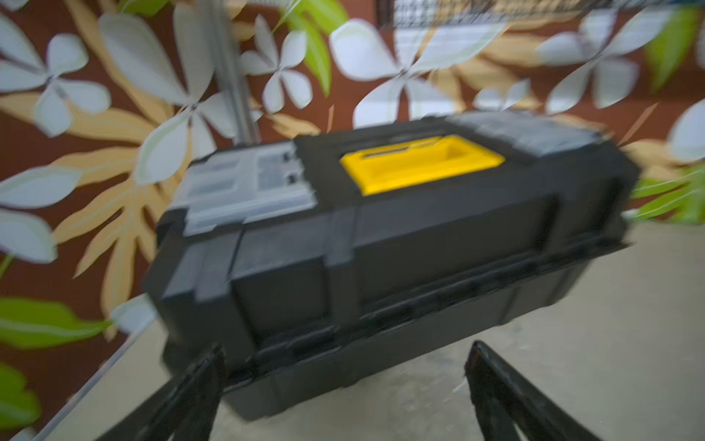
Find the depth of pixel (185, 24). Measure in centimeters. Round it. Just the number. 38
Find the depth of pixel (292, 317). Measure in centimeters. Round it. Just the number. 16
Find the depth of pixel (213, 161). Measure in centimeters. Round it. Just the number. 22
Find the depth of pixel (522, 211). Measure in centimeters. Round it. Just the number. 18
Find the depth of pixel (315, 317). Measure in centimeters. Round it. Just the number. 16
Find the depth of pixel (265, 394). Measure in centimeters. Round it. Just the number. 19
